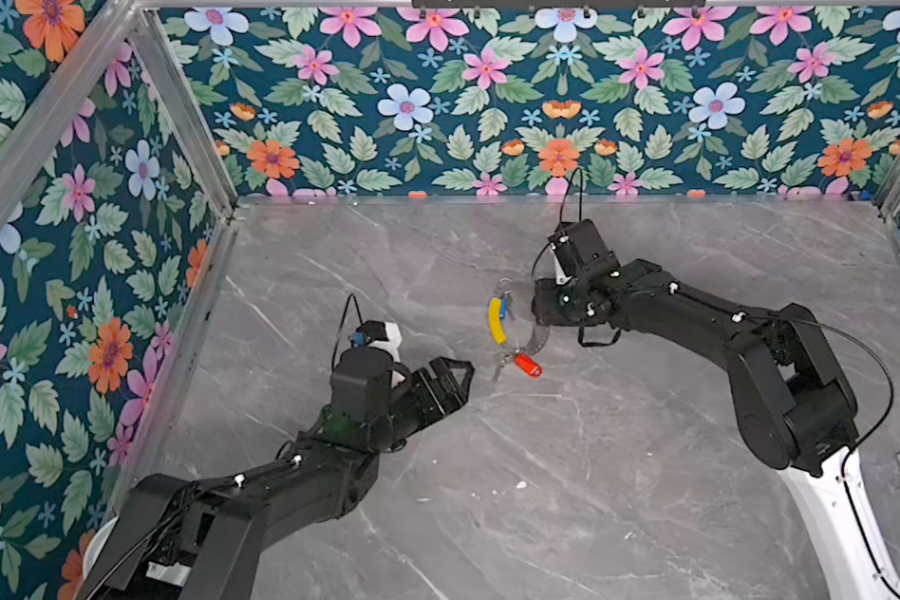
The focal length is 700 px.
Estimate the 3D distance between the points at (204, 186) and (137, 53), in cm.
26.5
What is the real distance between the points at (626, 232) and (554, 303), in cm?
30.7
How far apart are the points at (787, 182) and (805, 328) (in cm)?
68.2
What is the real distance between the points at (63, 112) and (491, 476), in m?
0.682
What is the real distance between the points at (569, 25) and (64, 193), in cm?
70.2
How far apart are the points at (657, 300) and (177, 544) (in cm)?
49.1
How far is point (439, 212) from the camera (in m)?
1.221
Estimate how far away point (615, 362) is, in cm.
102.0
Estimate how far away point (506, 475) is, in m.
0.919
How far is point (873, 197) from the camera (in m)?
1.254
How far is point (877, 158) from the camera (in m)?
1.209
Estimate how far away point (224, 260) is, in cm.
117.6
